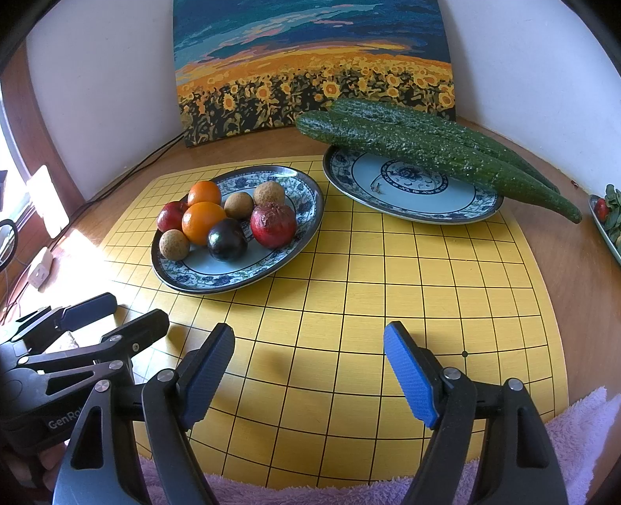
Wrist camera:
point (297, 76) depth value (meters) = 0.313
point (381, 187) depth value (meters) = 0.198
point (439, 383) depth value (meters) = 0.063
